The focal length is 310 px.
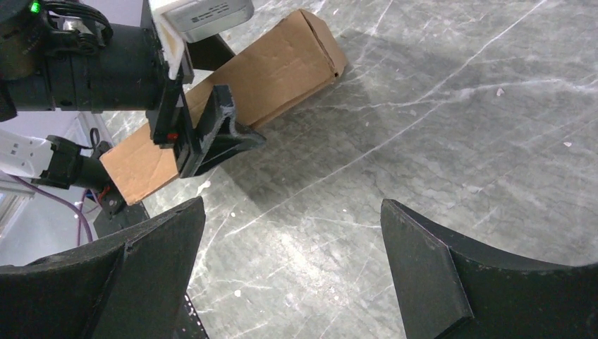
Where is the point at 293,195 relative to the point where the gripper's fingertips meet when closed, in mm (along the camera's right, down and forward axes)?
(-8, 17, 249)

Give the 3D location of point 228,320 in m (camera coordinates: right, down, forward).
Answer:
(-0.099, 0.199, 0.396)

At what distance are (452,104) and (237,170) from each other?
301 mm

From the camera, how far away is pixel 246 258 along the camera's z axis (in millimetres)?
408

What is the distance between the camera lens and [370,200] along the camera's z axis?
0.345m

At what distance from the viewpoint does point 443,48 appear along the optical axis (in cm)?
35.1

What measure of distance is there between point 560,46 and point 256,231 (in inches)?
15.39

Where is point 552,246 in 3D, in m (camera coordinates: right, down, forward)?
(0.209, 0.066, 0.255)

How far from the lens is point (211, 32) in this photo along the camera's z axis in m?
0.165

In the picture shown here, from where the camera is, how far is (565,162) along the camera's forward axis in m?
0.266

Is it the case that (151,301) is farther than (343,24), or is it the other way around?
(343,24)

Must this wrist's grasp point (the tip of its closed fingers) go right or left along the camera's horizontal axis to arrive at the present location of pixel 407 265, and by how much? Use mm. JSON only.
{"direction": "right", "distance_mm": 43}

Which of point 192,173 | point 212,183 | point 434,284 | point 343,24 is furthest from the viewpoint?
point 212,183

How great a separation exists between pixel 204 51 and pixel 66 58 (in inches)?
4.95

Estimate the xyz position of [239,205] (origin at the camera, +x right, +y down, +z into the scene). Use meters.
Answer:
(-0.094, 0.053, 0.441)

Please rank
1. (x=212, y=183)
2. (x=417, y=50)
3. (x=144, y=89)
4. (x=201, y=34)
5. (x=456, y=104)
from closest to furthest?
(x=201, y=34) → (x=144, y=89) → (x=456, y=104) → (x=417, y=50) → (x=212, y=183)

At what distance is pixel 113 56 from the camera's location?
0.607ft

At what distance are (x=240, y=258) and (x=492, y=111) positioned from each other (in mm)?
347

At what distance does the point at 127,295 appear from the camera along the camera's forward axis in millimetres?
84

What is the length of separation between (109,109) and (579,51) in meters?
0.401

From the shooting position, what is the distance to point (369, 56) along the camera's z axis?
1.307 ft

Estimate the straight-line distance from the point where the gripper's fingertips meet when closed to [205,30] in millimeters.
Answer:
105

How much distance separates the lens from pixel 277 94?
25.0cm

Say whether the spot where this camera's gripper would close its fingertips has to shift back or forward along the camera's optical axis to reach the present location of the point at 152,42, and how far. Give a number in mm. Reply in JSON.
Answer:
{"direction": "forward", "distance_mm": 46}

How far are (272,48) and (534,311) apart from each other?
239 millimetres

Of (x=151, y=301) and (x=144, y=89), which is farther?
(x=144, y=89)

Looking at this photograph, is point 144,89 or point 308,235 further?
point 308,235
